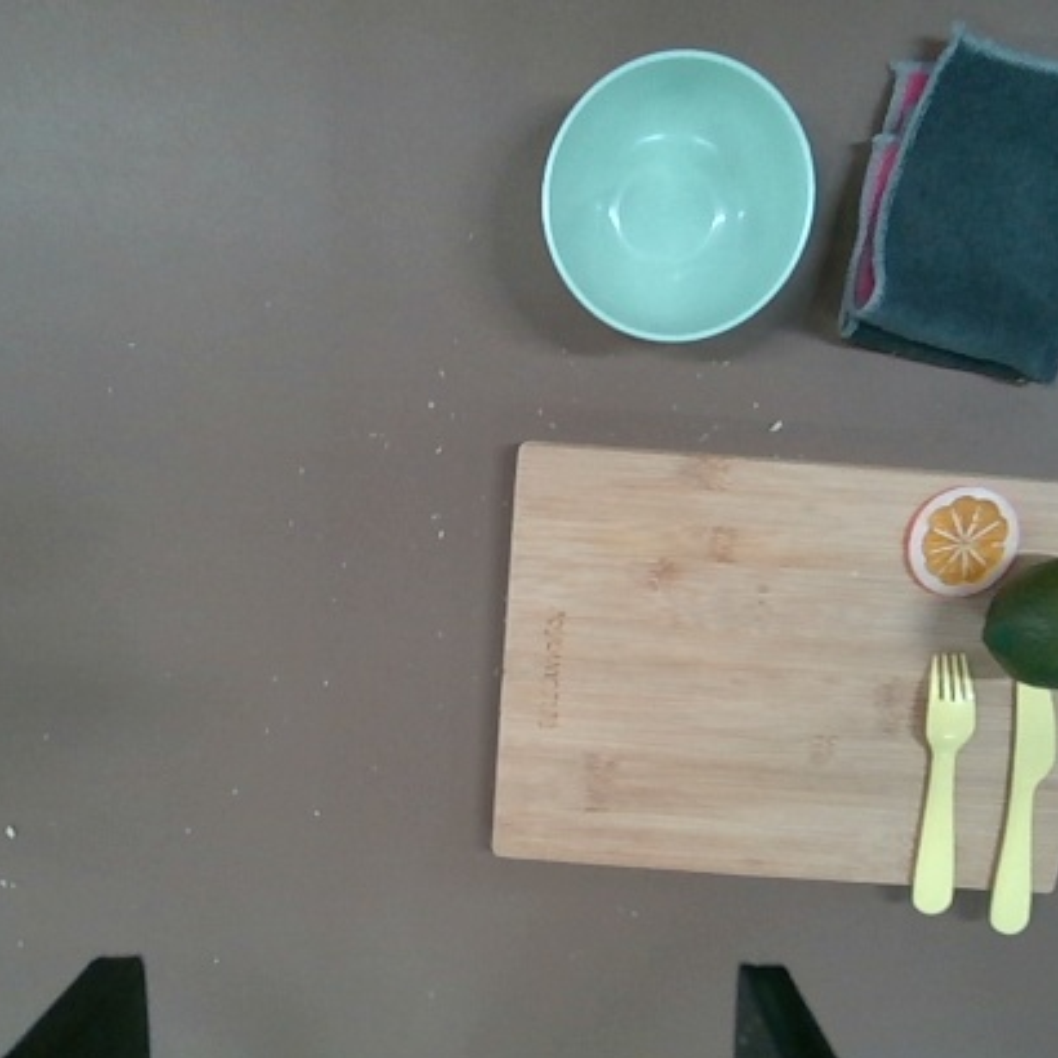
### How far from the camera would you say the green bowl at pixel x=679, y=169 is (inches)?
Its depth is about 18.4in.

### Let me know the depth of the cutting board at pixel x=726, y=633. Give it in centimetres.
Maybe 53.4cm.

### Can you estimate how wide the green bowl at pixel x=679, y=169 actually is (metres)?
Around 0.120m across.

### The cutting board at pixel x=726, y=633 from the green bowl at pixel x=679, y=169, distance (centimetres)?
It's about 23.2cm.

